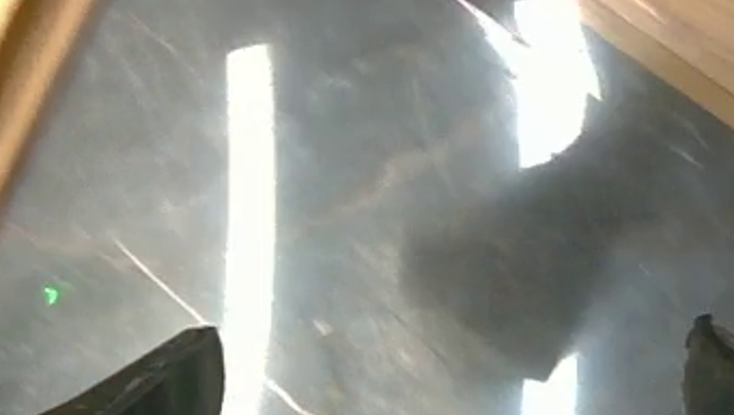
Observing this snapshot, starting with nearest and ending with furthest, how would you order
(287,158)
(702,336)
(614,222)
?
(702,336) < (614,222) < (287,158)

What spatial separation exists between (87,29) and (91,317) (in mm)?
65

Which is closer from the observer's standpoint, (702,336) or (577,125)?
(702,336)

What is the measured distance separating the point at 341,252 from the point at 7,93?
8.4 cm

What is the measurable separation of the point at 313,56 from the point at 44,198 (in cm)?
7.6

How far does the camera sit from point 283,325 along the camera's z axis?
0.199 metres

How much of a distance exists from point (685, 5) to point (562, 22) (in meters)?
0.026

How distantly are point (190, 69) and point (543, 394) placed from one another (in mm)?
99

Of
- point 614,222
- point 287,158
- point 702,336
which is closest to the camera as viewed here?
point 702,336

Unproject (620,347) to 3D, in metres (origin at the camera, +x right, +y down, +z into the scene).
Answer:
(0.048, 0.026, 0.169)

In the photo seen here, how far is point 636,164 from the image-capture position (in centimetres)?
16.5

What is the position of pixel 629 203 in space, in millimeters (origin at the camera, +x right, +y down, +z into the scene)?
(48, -1, 166)

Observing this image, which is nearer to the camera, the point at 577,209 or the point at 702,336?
the point at 702,336

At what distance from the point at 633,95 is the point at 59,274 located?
0.137 meters

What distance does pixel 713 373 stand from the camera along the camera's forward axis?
0.125 metres

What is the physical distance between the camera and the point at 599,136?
16.7 cm

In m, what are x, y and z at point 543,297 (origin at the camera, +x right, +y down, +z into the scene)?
(0.034, 0.017, 0.174)

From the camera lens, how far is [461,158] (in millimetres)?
179

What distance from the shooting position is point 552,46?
16.9cm

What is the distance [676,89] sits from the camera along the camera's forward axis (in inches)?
6.29

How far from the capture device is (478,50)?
0.574 ft

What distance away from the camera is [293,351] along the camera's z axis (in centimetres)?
19.8
